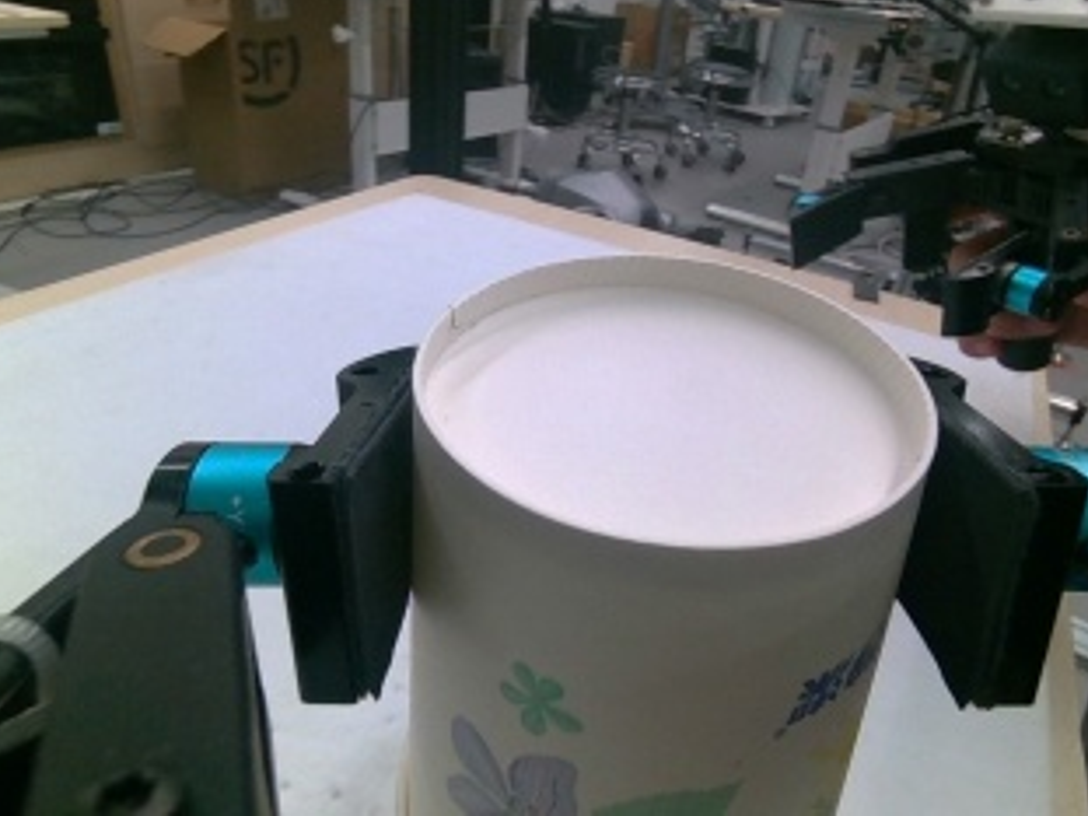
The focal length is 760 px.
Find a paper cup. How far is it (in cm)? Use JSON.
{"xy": [673, 422], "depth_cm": 8.7}
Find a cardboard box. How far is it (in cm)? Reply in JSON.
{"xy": [260, 61], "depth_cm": 233.0}
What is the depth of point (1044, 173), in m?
0.284
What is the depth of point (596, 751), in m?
0.081
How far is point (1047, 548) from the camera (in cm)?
7.3
